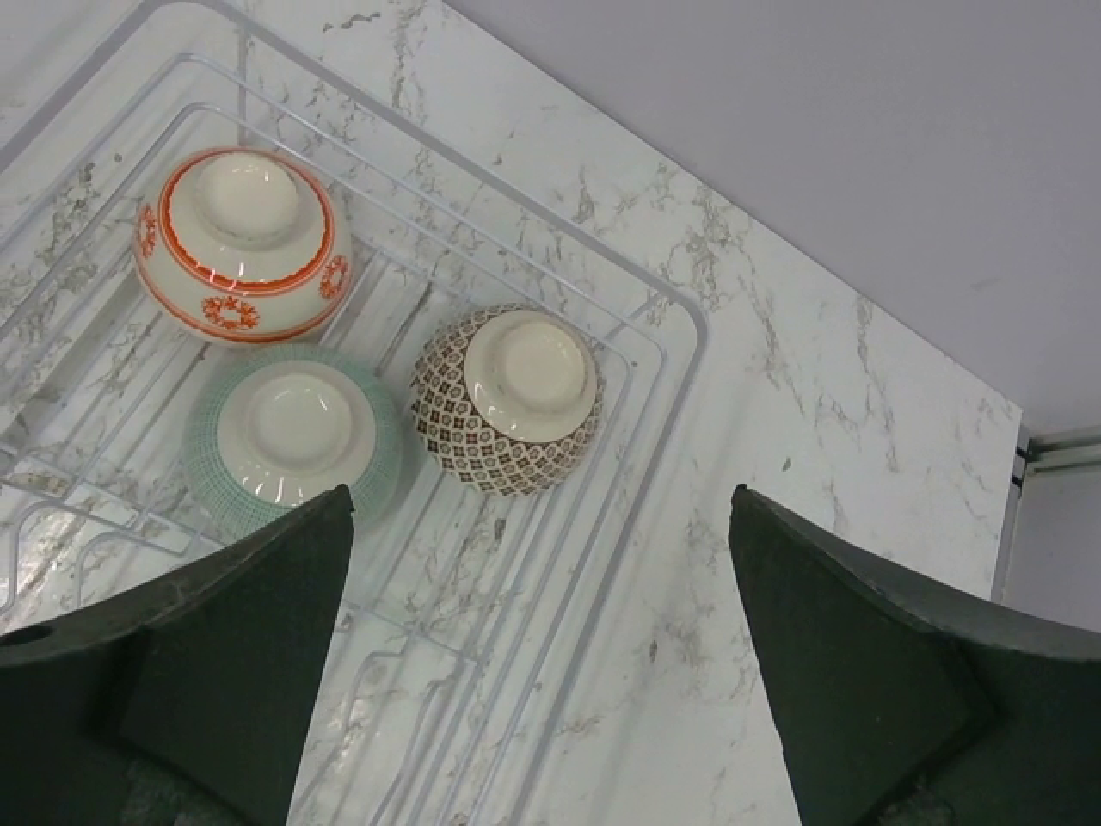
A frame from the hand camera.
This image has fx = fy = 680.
If the image is split into two equal columns numbered 0 and 1 from the left, which holds the teal-dashed bowl near [238, 511], column 1 or column 0?
Answer: column 0
Suppose another picture is butted against this photo's right edge. Is the teal-dashed bowl near [238, 511] nearer that shared border than the opposite edge?
Answer: no
